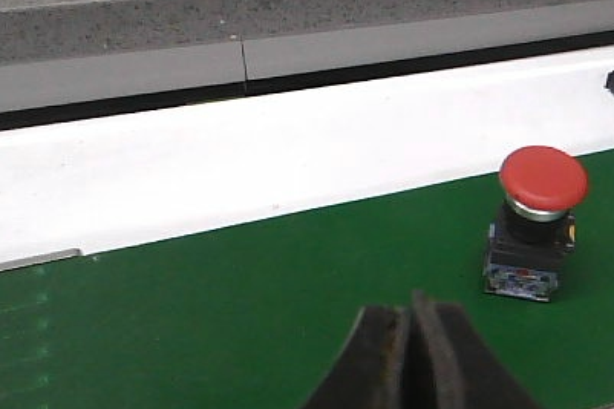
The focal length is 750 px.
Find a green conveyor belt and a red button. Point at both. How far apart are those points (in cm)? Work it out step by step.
Green conveyor belt: pixel (92, 388), depth: about 32.7 cm
Red button: pixel (542, 178), depth: about 31.9 cm
Difference across the image: about 21.4 cm
Depth difference = 32.7 - 31.9 = 0.8 cm
Total distance = sqrt(difference across the image^2 + depth difference^2) = sqrt(21.4^2 + 0.8^2) = 21.4 cm
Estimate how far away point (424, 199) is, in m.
0.411
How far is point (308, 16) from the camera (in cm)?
52.7
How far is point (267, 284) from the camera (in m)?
0.368
